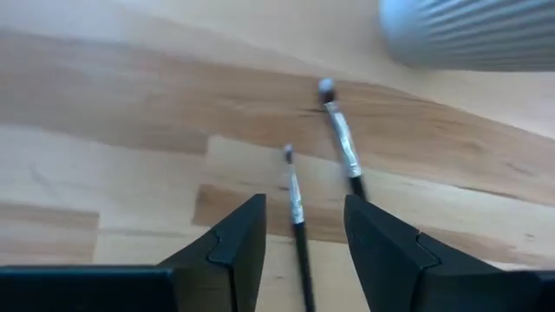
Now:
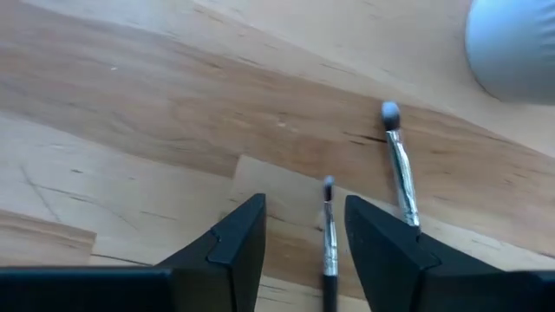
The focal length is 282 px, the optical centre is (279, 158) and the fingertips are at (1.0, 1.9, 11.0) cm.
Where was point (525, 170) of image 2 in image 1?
[443, 122]
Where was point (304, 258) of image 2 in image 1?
[275, 213]
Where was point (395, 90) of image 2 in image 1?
[327, 69]
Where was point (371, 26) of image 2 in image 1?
[298, 20]
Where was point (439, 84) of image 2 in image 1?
[362, 61]
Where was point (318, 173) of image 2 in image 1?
[275, 142]
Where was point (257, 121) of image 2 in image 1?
[219, 106]
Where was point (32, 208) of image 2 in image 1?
[45, 199]
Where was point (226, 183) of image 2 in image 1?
[201, 160]
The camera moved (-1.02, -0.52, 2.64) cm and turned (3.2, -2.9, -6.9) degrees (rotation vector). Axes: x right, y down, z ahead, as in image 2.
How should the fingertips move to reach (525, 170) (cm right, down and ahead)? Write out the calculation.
Match in image 1: (443, 122)
Lens distortion: small
Without the rotation = (443, 122) rotated by (-3.2, 2.9, 6.9) degrees = (464, 158)
Disparity in x = 464 - 525 = -61 px
Pixels from centre = 464 - 279 = 185 px
Depth = (focal length × move right - pixels from centre × move ahead) / disparity = (282 × (-1.02) - 185 × 2.64) / (-61) = (-287.64 - 488.4) / (-61) = -776.04 / (-61) = 12.7 cm
Right of the camera = (x - centre x) × depth / focal length = (525 - 279) × 12.7 / 282 = 11.1 cm
Down from the camera = (y - centre y) × depth / focal length = (170 - 158) × 12.7 / 282 = 0.5 cm
From the fingertips = (right, down, depth) - fingertips = (11.1, 0.5, 12.7) - (1.0, 1.9, 11.0) = (10.1, -1.4, 1.7) cm
Between the fingers? no
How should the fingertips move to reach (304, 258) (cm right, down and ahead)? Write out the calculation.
Match in image 1: (275, 213)
Lens distortion: small
Without the rotation = (275, 213) rotated by (-3.2, 2.9, 6.9) degrees = (282, 229)
Disparity in y = 229 - 258 = -29 px
Pixels from centre = 229 - 158 = 71 px
Depth = (focal length × move down - pixels from centre × move ahead) / disparity = (282 × (-0.52) - 71 × 2.64) / (-29) = (-146.64 - 187.44) / (-29) = -334.08 / (-29) = 11.5 cm
Right of the camera = (x - centre x) × depth / focal length = (304 - 279) × 11.5 / 282 = 1.0 cm
Down from the camera = (y - centre y) × depth / focal length = (258 - 158) × 11.5 / 282 = 4.1 cm
From the fingertips = (right, down, depth) - fingertips = (1.0, 4.1, 11.5) - (1.0, 1.9, 11.0) = (0.0, 2.2, 0.5) cm
Between the fingers? no
